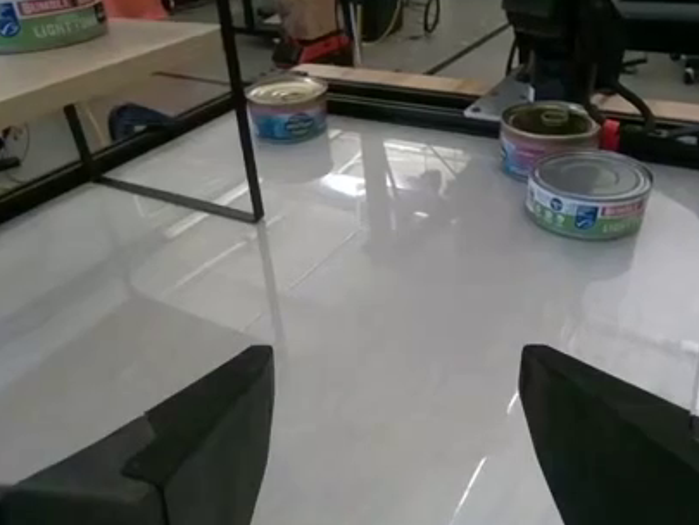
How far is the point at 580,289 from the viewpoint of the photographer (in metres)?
0.352

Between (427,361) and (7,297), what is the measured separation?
0.952 feet

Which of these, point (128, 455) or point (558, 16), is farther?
point (558, 16)

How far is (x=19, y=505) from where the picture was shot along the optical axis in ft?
0.118

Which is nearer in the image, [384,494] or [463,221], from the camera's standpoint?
[384,494]

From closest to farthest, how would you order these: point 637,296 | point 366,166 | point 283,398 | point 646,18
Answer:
point 283,398 < point 637,296 < point 366,166 < point 646,18

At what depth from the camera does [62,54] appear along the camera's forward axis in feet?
1.042

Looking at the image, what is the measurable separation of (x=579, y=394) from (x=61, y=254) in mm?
426

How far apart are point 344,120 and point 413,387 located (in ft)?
1.307

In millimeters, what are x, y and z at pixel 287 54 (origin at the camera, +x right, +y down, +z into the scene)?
(-325, -1087, 2932)

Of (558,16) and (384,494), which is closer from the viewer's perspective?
(384,494)

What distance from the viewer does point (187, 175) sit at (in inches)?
20.82

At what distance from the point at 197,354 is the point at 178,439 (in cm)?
26.6

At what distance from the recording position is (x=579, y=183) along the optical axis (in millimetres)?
402

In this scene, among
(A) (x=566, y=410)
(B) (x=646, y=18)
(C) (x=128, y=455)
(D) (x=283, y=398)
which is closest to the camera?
(C) (x=128, y=455)

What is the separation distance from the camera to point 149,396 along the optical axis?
0.299 m

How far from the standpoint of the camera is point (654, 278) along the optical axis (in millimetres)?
355

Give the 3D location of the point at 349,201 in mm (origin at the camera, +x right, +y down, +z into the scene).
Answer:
(0, -51, 467)

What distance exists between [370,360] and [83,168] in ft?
1.208

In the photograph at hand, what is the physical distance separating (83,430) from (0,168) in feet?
9.703

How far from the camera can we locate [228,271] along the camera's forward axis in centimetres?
39.2

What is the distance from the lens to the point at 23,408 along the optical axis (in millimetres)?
296

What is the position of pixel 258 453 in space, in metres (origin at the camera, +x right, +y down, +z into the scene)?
(-0.015, 0.031, 0.092)
